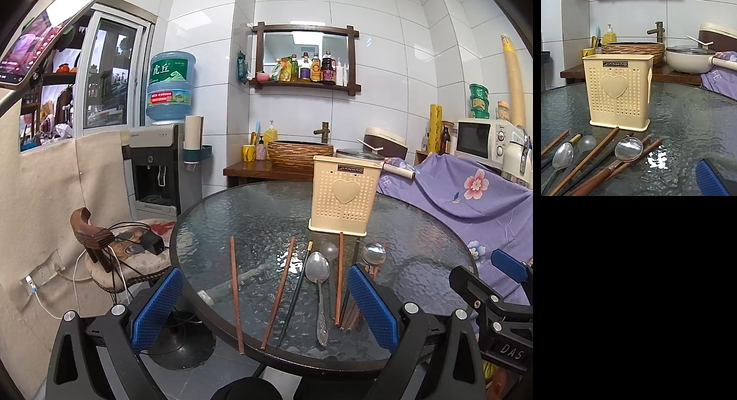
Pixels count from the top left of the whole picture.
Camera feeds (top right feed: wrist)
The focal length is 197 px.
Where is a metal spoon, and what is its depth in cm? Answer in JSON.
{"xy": [560, 161], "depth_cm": 30.5}
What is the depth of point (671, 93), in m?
0.677
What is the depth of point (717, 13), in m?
1.157
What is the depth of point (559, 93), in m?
0.705
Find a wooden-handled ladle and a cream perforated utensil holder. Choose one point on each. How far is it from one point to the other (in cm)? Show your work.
Wooden-handled ladle: pixel (628, 149), depth ≈ 31.3 cm
Cream perforated utensil holder: pixel (618, 92), depth ≈ 40.4 cm
Offset in the image plane ≈ 9.9 cm
Depth offset = 40.4 − 31.3 = 9.1 cm
Distance = √(offset in the image plane² + depth offset²) = √(9.9² + 9.1²) = 13.4 cm
